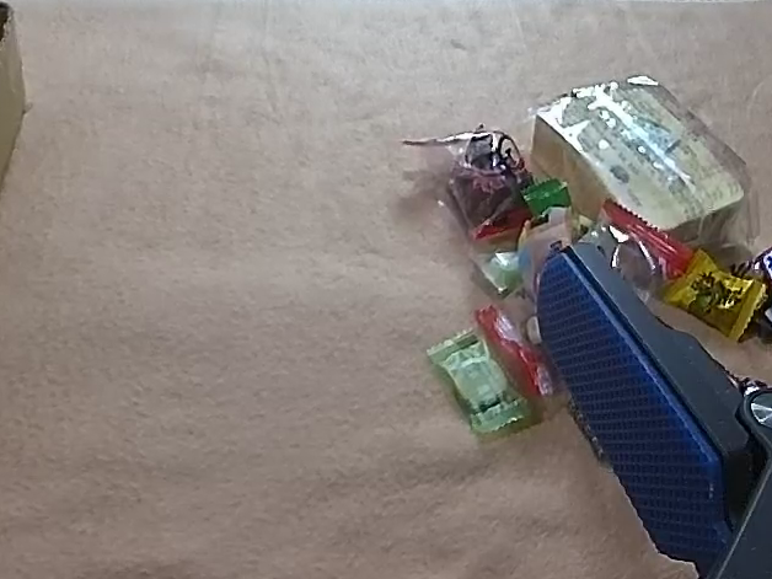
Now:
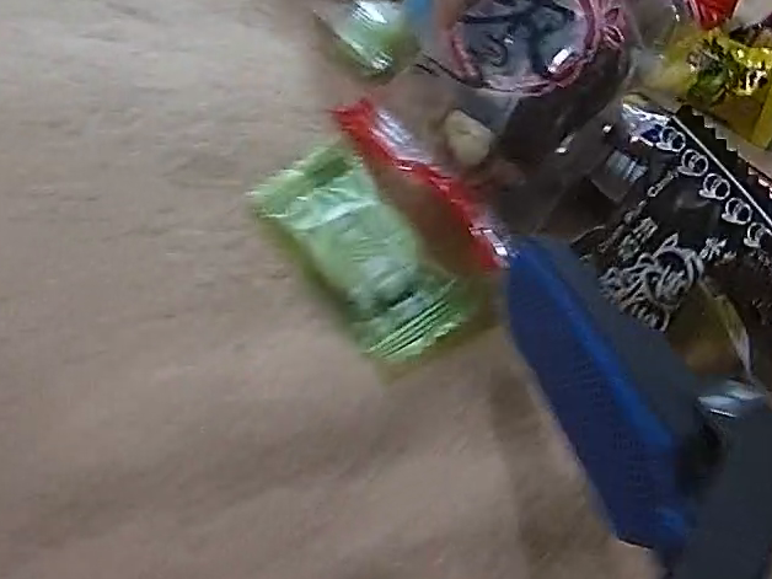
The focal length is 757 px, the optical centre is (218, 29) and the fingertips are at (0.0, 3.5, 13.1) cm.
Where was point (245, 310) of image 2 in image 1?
[419, 406]
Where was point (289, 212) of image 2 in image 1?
[445, 361]
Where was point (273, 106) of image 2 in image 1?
[445, 309]
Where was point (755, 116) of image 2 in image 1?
[732, 321]
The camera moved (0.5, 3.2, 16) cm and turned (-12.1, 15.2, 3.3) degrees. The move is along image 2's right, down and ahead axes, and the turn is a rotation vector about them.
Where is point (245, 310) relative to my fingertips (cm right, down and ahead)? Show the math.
Same point in image 1: (419, 406)
Lens distortion: too large to triangulate
Depth by eye ≈ 13.2 cm
Right of the camera ≈ 0.5 cm
Down from the camera ≈ 5.1 cm
From the fingertips = (right, down, depth) - fingertips = (0.5, 5.1, 13.2) - (0.0, 3.5, 13.1) = (0.5, 1.6, 0.1) cm
Between the fingers? maybe
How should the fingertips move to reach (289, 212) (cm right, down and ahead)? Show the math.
Same point in image 1: (445, 361)
Lens distortion: too large to triangulate
Depth by eye ≈ 14.7 cm
Right of the camera = (x - centre x) × depth / focal length = (289 - 218) × 14.7 / 757 = 1.4 cm
Down from the camera = (y - centre y) × depth / focal length = (212 - 29) × 14.7 / 757 = 3.6 cm
From the fingertips = (right, down, depth) - fingertips = (1.4, 3.6, 14.7) - (0.0, 3.5, 13.1) = (1.4, 0.1, 1.6) cm
Between the fingers? no
